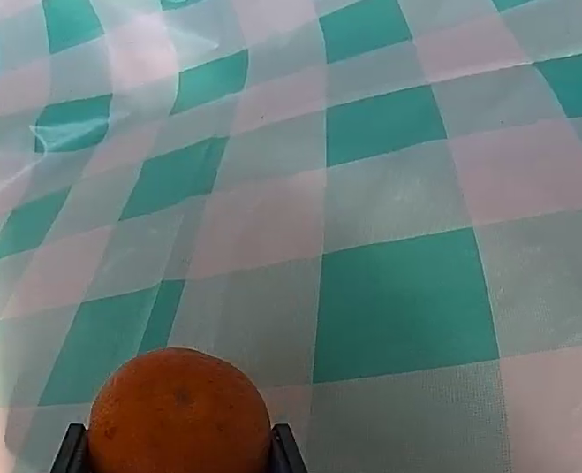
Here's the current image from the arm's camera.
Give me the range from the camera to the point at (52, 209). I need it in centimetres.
32.8 cm.
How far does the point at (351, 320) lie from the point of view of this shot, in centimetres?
17.7 cm.
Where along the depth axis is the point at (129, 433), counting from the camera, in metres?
0.099 m.
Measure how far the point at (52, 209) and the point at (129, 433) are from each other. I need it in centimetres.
26.5 cm.
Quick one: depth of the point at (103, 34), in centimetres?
41.5 cm.
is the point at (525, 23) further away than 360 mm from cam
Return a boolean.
False
